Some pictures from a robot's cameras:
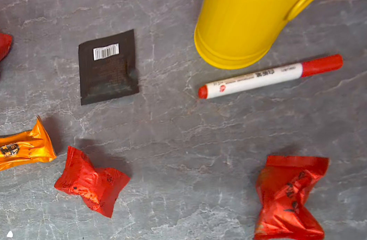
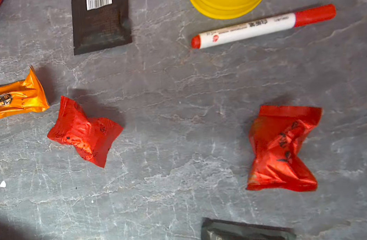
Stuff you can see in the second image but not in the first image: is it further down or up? Down.
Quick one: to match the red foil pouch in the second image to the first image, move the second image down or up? Down.
